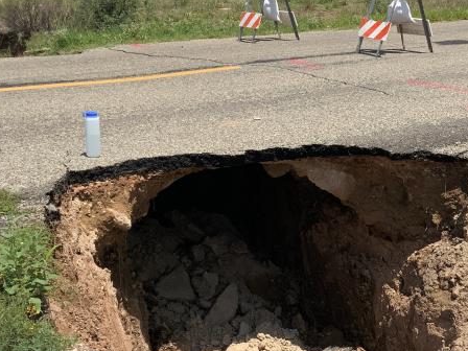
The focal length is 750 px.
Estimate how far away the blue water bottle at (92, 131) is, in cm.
557.4
